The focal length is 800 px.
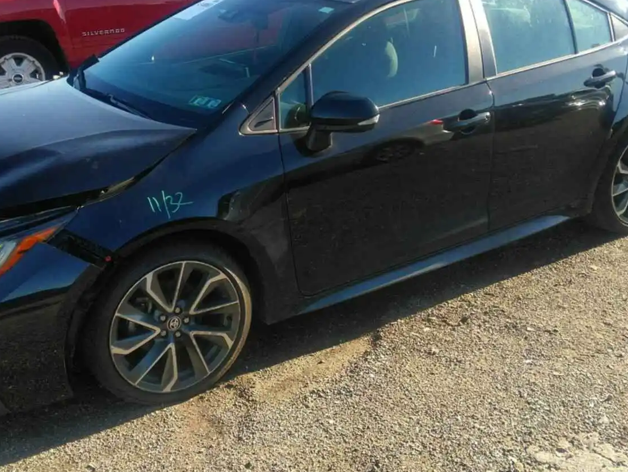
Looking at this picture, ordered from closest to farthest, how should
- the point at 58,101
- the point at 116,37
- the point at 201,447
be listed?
the point at 201,447
the point at 58,101
the point at 116,37

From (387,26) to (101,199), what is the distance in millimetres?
1628

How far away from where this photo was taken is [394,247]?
3783 mm

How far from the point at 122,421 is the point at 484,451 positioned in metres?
1.41

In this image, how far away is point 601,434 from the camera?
3.23 m

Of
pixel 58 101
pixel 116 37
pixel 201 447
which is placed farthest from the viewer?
pixel 116 37

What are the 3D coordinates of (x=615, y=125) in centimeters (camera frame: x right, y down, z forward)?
(169, -62, 455)

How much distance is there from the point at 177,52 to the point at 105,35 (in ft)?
14.0

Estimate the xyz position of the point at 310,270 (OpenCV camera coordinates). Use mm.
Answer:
(-17, 147, 3528)

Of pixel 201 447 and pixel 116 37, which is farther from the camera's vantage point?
pixel 116 37

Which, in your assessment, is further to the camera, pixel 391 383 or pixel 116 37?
pixel 116 37

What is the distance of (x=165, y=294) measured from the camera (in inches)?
124

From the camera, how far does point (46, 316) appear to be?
2892 millimetres

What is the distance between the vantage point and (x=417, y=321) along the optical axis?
159 inches

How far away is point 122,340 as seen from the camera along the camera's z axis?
310cm

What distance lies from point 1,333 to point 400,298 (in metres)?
2.12

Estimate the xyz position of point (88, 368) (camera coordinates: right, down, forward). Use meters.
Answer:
(-0.90, 0.53, 3.19)

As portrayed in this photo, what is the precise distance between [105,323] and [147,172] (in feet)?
1.96

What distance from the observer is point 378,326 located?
3.99 meters

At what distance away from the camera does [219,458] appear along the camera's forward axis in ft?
9.99

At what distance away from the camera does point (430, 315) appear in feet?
13.4

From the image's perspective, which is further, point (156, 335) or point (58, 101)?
point (58, 101)

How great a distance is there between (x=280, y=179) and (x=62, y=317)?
1.03 m
